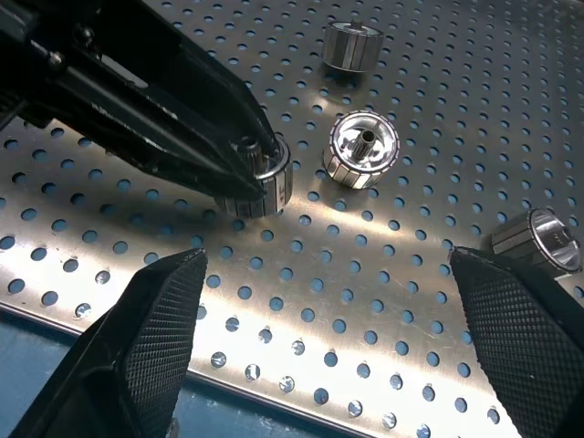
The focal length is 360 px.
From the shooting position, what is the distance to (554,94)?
1.002 feet

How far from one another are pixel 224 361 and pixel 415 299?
0.106 meters

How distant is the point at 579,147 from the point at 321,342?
0.862ft

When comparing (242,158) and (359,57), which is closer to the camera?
(242,158)

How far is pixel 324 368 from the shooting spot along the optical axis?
0.175 meters

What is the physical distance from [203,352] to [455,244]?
158 mm

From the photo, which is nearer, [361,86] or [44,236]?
[44,236]

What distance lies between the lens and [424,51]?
0.303m

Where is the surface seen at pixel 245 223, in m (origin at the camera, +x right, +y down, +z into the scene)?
(-0.023, 0.003, 0.202)

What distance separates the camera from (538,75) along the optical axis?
0.314m

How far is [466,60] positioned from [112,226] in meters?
0.306

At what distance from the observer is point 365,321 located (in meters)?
0.188

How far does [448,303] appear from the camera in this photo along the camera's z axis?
0.200m

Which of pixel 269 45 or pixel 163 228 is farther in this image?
pixel 269 45

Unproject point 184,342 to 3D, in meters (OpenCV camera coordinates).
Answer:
(-0.025, 0.030, 0.087)

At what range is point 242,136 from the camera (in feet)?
0.528

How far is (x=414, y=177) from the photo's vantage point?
23.8 centimetres

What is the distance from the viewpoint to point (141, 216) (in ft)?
0.635

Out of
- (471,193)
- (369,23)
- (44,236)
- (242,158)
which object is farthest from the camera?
(369,23)

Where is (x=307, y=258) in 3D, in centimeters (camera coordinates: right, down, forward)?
(1.2, 2.3, 19.8)

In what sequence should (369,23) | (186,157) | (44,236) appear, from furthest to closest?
(369,23), (44,236), (186,157)

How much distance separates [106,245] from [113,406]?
14.0 cm

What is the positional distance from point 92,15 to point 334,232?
0.150 meters
